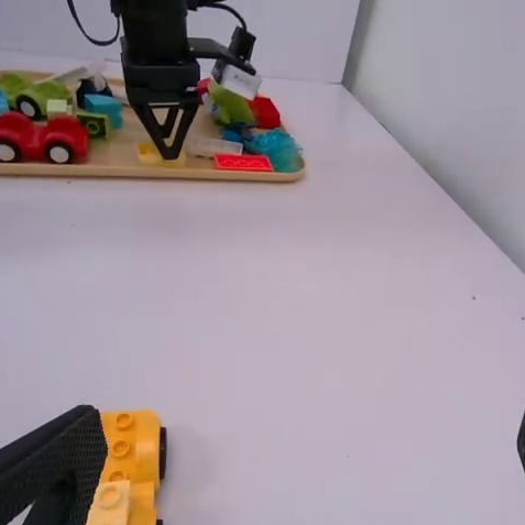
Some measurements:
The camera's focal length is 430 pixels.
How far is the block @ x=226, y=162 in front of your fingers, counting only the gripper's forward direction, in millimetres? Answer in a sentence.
The approach-axis offset between the TCP and the block @ x=226, y=162 is 431 mm.
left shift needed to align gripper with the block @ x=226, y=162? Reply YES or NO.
YES
